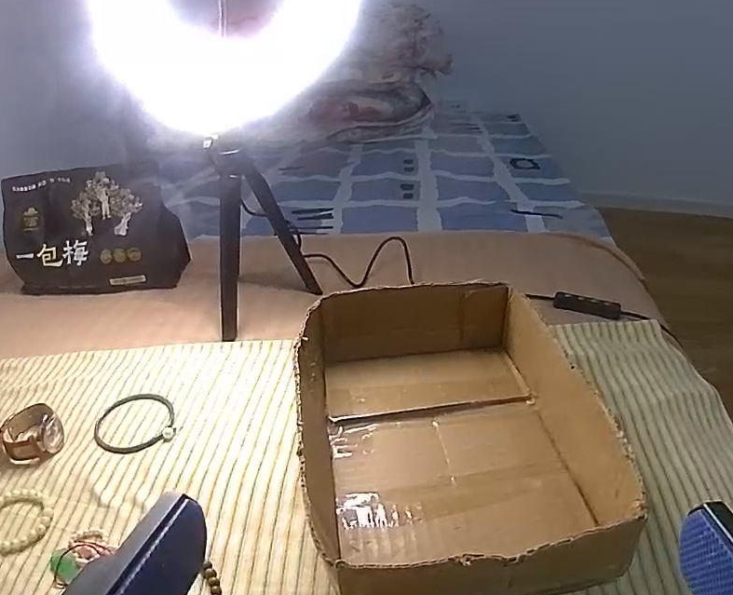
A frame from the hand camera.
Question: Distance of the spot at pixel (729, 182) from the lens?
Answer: Depth: 170.0 centimetres.

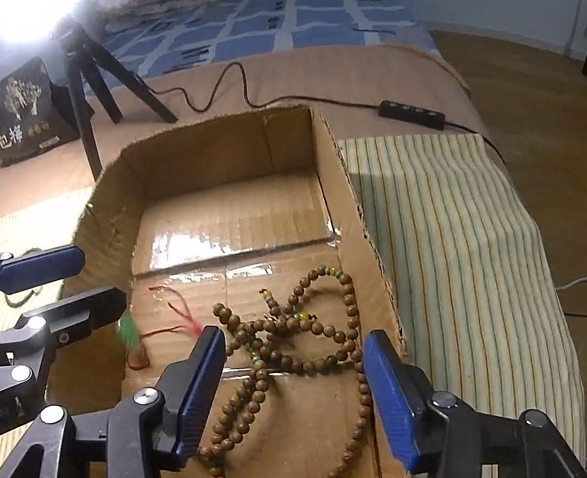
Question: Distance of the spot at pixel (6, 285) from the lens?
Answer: Depth: 12.3 centimetres.

